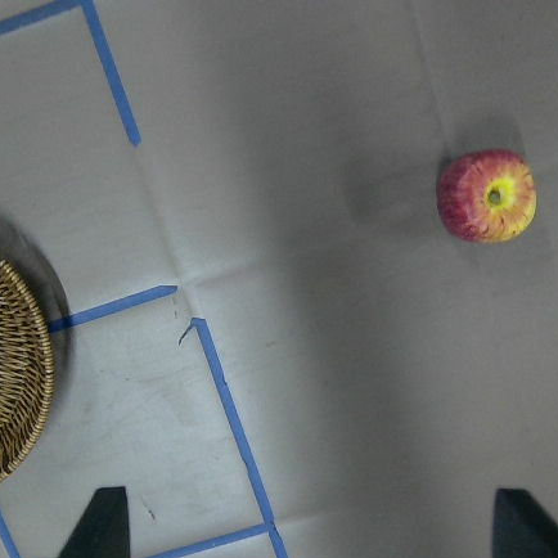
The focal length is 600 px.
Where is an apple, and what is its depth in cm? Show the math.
Location: (486, 193)
Endpoints: (486, 151), (486, 242)
Apparent size = 242 - 151 = 91 px
Real size ≈ 6.7 cm
Distance = focal length * real size / apparent size = 600 * 6.7 / 91 = 44.2 cm
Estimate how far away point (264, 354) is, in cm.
52.1
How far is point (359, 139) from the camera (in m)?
0.48
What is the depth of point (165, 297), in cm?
50.9
